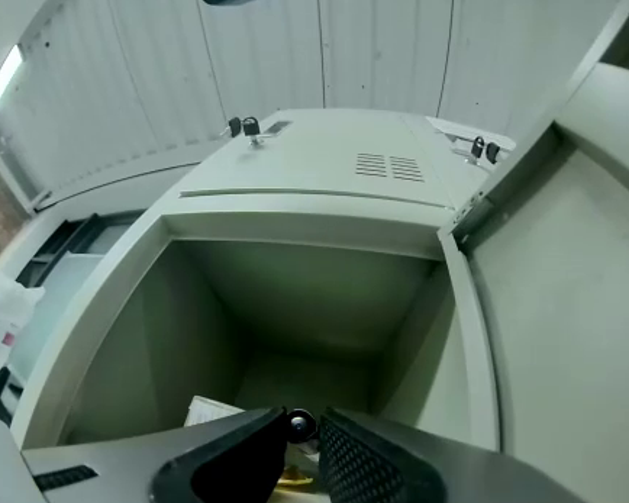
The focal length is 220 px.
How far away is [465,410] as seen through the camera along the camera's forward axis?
95 millimetres

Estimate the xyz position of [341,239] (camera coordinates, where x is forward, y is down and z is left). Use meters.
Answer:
(0.171, -0.009, -0.021)

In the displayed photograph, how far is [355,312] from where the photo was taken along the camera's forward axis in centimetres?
29.1

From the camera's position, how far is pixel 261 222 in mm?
178

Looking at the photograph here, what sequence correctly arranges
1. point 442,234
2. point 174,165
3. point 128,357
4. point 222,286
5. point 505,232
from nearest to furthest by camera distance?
point 505,232
point 442,234
point 128,357
point 222,286
point 174,165

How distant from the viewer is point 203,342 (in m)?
0.300

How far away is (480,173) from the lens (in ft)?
0.743

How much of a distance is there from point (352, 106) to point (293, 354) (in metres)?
1.591

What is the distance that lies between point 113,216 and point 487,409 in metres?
3.175

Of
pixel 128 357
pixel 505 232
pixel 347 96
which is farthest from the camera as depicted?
pixel 347 96

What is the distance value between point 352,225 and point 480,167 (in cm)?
21.4

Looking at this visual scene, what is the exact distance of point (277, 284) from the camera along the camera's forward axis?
280 millimetres

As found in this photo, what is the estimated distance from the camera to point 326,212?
0.166m

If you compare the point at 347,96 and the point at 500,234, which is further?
the point at 347,96

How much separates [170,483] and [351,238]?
0.167 meters

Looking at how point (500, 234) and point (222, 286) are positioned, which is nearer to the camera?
point (500, 234)

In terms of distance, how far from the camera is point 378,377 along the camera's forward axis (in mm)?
369

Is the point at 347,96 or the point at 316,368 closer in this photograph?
the point at 316,368

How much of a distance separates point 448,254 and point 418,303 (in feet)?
0.439

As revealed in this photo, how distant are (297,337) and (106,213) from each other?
3.038 metres

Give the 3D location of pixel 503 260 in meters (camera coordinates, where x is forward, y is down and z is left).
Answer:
(0.100, 0.000, -0.103)

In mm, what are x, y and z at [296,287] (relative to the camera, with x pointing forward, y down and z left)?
(275, 46, 23)

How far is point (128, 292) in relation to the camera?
149 millimetres
